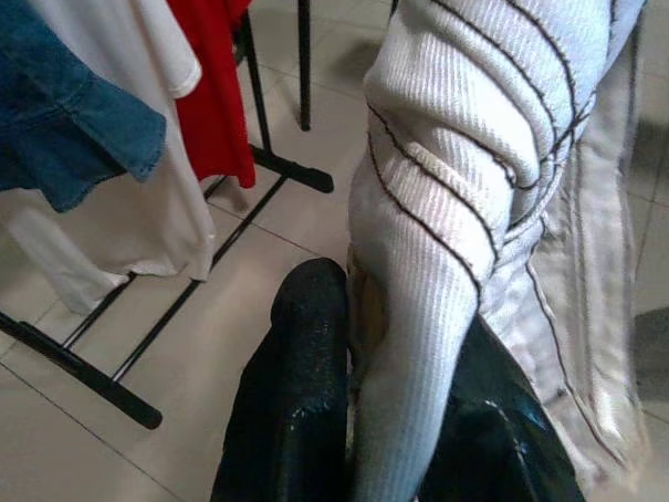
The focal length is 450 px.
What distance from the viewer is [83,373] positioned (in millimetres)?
848

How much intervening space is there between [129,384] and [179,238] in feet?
0.976

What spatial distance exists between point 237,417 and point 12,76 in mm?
486

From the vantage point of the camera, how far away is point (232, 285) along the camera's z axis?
96.3cm

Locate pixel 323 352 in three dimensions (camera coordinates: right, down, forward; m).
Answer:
(-0.002, 0.014, 0.063)

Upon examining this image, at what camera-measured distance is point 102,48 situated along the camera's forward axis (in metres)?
0.518

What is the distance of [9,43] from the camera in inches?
15.36

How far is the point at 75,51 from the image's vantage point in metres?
0.511

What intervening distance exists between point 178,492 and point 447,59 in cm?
88.9

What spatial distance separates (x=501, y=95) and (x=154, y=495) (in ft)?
2.980

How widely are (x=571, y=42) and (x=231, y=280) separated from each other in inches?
37.16

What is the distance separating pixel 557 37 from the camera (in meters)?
0.064

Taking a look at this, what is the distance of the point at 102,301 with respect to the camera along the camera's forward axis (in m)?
0.946

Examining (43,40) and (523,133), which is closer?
(523,133)

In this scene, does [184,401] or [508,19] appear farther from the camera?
[184,401]

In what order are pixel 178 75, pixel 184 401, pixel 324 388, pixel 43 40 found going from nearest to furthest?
pixel 324 388 < pixel 43 40 < pixel 178 75 < pixel 184 401

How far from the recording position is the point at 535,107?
66 mm

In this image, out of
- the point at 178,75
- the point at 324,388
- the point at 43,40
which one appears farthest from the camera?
the point at 178,75

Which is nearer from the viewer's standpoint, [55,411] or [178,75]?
[178,75]

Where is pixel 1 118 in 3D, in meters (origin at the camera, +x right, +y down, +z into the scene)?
(-0.338, -0.134, 0.451)

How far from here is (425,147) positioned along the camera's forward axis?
0.063m

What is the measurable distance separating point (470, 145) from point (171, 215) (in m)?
0.795

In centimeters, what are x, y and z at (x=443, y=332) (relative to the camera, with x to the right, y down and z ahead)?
(1.4, 1.0, 5.7)
